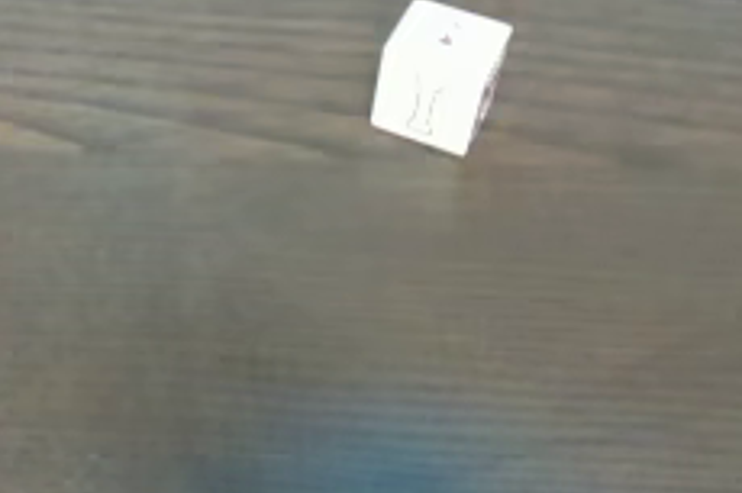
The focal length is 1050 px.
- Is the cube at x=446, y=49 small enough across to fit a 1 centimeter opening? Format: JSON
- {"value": false}
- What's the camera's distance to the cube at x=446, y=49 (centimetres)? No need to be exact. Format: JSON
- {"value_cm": 30}
